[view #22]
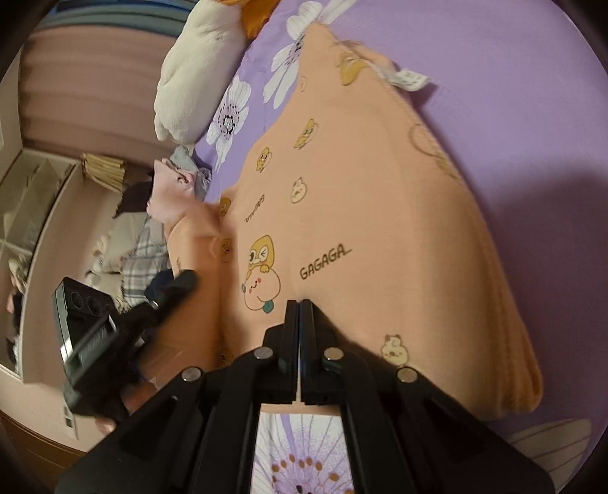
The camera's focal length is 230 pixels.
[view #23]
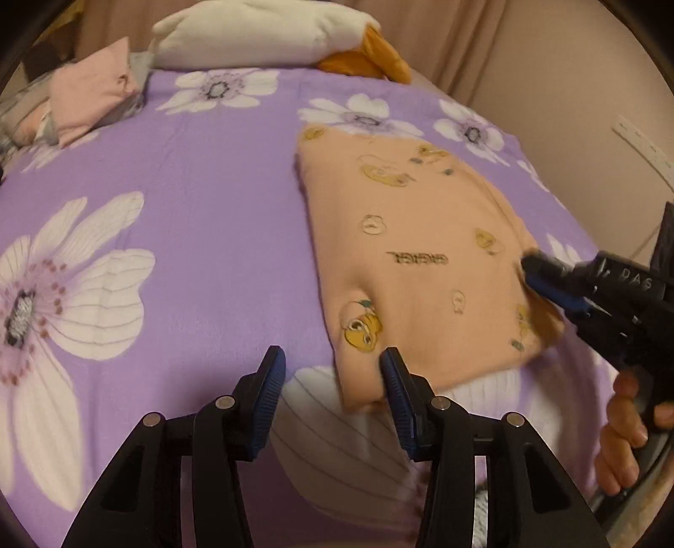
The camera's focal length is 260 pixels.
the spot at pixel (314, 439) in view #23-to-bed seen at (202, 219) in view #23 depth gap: 0.061 m
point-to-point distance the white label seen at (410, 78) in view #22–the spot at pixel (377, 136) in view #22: 0.034 m
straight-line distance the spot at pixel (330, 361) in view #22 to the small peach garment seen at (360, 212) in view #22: 0.055 m
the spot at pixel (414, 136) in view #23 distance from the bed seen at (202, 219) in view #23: 0.388 m
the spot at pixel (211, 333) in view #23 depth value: 0.111 m
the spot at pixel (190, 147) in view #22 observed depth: 0.615 m
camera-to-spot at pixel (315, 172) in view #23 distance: 0.167 m
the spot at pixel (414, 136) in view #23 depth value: 0.384 m
